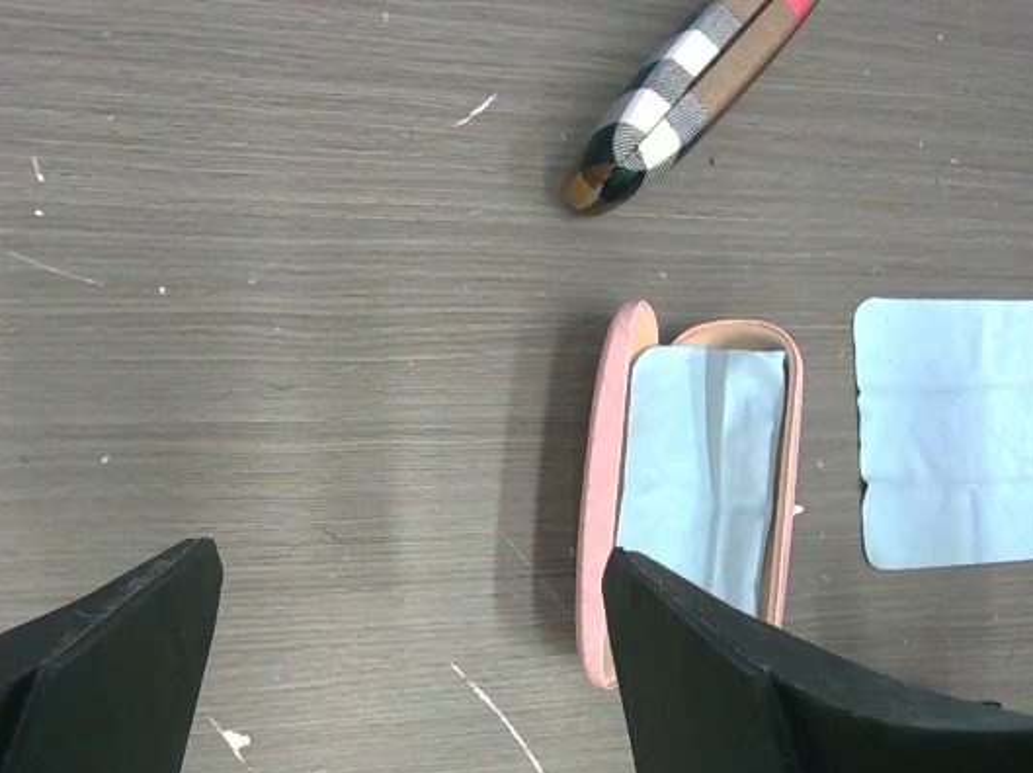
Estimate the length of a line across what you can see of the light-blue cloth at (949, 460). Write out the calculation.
Real size ≈ 13.5 cm
Edges: (949, 301), (949, 565)
Size in the image = 565 - 301 = 264 px
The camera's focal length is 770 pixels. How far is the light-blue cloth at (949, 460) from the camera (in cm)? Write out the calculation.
Depth = focal length × real size / size in the image = 770 × 13.5 / 264 = 39.4 cm
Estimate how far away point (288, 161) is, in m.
0.324
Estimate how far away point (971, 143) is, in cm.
39.4
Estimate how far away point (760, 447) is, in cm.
32.3
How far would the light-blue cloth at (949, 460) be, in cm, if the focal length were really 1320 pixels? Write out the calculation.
Depth = focal length × real size / size in the image = 1320 × 13.5 / 264 = 67.5 cm
